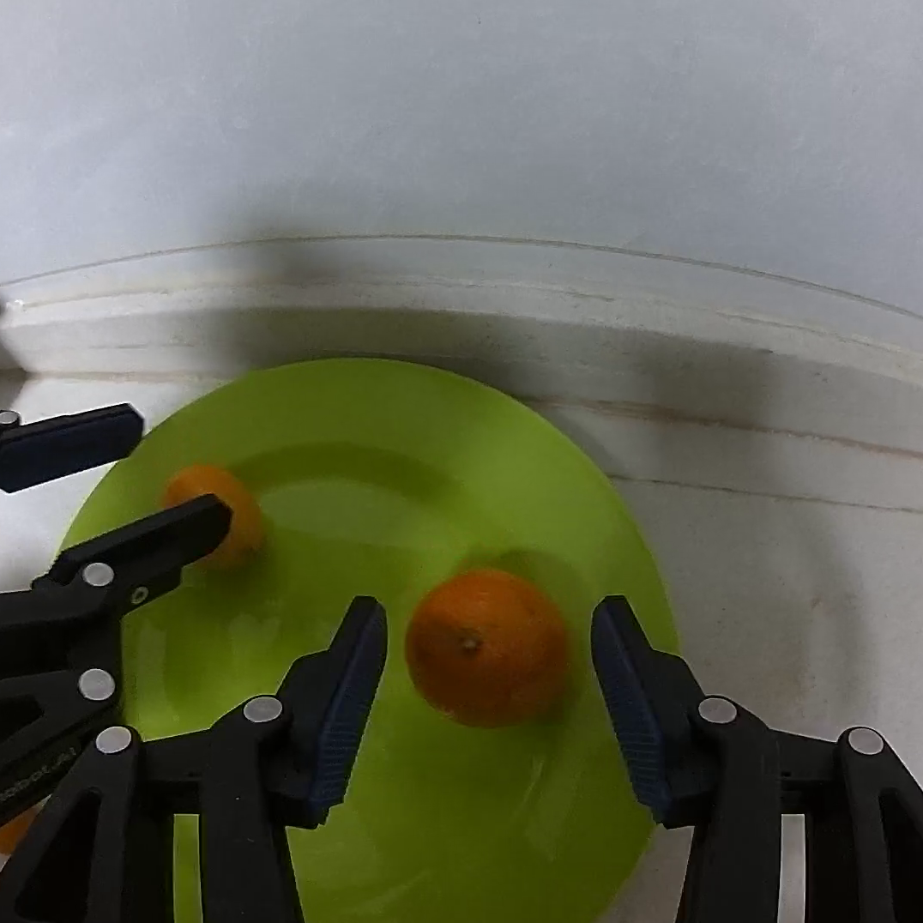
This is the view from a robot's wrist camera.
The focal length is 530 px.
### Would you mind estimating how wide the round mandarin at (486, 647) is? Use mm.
36

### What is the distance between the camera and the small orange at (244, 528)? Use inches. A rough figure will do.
6

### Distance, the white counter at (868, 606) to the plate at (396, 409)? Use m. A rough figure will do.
0.19

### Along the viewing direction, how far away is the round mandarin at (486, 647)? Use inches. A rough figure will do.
4

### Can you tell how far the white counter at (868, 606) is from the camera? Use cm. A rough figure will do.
15

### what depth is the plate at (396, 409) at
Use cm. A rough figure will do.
18

